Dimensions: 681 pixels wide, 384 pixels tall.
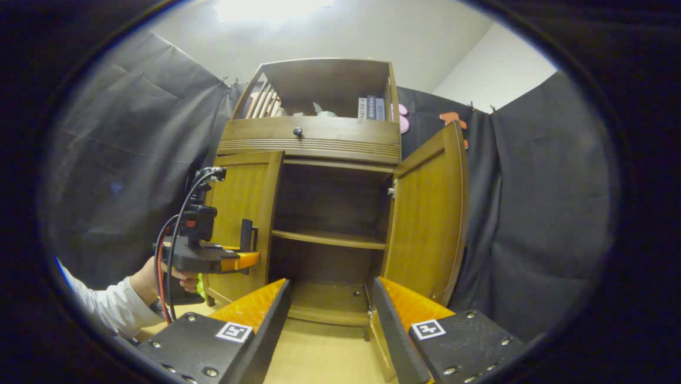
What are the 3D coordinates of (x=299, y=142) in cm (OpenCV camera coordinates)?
(-10.8, -15.0, 47.8)

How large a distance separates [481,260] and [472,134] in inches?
31.47

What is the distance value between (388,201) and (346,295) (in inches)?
17.74

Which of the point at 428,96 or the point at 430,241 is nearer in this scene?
the point at 430,241

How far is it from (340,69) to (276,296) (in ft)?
2.807

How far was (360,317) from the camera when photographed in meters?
0.454

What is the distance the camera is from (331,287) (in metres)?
0.707

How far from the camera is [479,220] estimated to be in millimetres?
769

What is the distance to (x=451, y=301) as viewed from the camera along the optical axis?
721 mm

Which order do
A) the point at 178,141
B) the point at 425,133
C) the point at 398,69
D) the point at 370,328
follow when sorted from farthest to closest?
the point at 398,69 → the point at 425,133 → the point at 178,141 → the point at 370,328

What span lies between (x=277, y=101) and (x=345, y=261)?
0.961m

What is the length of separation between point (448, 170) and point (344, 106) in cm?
81.6

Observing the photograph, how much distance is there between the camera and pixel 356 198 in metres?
0.803

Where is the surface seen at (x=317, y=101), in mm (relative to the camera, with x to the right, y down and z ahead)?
(-113, -550, 896)

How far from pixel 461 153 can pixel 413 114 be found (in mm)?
881

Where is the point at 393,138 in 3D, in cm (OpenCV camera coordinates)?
(14.7, -16.8, 48.8)

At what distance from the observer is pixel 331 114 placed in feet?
2.201

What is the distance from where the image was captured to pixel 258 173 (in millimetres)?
399

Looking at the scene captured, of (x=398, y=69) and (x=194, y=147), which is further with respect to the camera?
(x=398, y=69)

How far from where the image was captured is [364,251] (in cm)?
78.3

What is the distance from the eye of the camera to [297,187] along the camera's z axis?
0.806 metres

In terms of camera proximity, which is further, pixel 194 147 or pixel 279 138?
pixel 194 147

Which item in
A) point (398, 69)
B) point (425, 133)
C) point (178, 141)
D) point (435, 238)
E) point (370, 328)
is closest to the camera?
point (435, 238)
